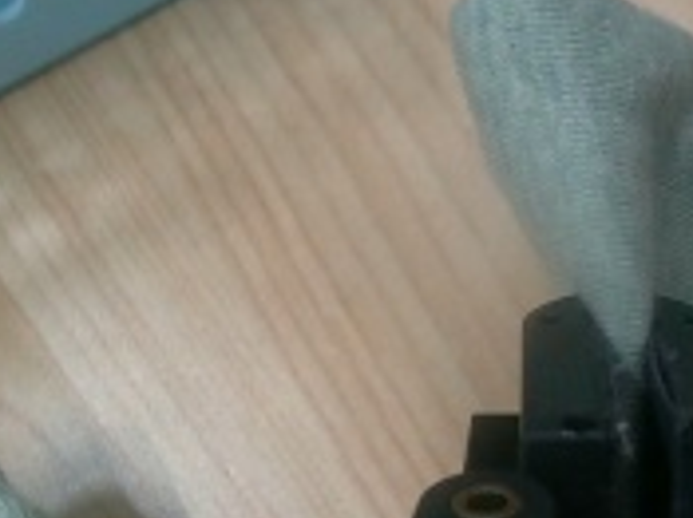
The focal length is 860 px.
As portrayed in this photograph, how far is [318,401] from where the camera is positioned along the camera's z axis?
15.0cm

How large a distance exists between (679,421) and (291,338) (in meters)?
0.09

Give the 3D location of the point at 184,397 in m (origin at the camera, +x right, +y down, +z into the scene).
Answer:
(-0.027, 0.024, 0.155)

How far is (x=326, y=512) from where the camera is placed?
143 millimetres

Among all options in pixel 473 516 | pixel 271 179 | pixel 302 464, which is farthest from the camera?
pixel 271 179

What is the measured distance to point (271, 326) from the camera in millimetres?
157

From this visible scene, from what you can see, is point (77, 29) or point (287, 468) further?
point (77, 29)

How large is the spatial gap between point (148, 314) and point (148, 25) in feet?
0.20

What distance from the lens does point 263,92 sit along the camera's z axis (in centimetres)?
17.5

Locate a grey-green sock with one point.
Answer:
(683,172)

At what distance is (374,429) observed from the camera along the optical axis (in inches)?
5.78

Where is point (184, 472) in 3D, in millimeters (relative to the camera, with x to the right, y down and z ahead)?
(-26, 36, 150)

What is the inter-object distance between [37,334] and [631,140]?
0.386 feet

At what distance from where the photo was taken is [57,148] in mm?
179

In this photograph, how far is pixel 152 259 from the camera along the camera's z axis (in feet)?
0.55

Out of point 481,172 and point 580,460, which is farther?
point 481,172

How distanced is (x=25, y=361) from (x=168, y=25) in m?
0.07

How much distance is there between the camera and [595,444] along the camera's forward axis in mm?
72
